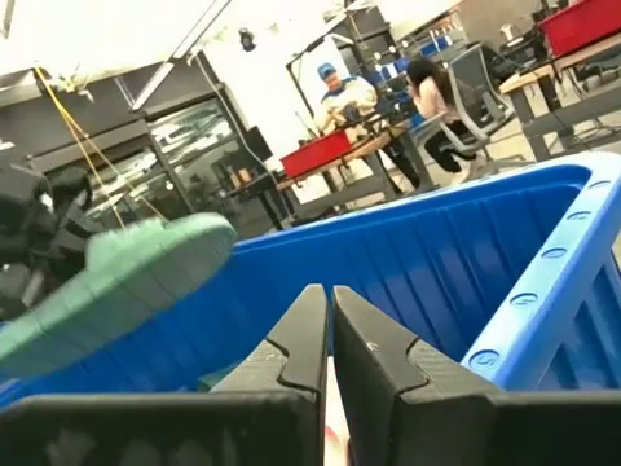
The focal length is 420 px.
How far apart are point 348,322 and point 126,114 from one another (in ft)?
18.393

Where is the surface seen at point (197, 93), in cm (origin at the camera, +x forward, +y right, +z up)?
(553.4, -150.7, 184.9)

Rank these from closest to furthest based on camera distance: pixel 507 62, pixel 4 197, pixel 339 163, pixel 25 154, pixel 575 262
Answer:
pixel 575 262
pixel 4 197
pixel 507 62
pixel 339 163
pixel 25 154

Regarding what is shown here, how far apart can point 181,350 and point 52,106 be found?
5113 mm

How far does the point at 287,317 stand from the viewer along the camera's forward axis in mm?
85

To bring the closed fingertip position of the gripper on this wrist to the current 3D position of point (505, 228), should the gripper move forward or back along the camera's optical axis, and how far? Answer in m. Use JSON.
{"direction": "forward", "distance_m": 0.190}

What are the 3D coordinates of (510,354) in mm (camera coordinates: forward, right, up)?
(128, 60, -36)

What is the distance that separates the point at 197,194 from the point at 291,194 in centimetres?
175.0

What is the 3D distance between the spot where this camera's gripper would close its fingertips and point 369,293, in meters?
0.333

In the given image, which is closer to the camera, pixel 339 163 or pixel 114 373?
pixel 114 373

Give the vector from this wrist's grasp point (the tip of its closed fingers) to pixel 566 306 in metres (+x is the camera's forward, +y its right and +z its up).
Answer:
(0.041, 0.083, -0.008)

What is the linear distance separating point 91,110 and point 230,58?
6.262 ft

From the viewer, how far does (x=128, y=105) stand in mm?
5039

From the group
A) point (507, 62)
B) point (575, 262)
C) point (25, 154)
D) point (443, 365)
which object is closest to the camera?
point (443, 365)

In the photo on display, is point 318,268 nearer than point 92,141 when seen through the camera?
Yes

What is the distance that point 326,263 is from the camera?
1.516ft

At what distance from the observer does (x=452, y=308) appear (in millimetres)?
367

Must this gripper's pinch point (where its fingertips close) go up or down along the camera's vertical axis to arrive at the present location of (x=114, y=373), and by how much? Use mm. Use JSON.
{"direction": "down", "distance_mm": 160}

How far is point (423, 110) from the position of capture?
11.791 ft

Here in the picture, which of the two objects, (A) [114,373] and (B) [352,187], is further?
(B) [352,187]

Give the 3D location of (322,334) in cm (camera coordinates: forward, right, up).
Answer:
(7.7, 0.2, -1.9)

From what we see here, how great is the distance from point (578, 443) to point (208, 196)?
551.9 cm

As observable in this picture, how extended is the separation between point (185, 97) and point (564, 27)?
4.443m

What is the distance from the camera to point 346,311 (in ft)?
0.289

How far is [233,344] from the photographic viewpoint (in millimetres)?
619

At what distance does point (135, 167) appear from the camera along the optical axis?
4.984m

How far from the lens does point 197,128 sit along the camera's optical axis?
5.447 m
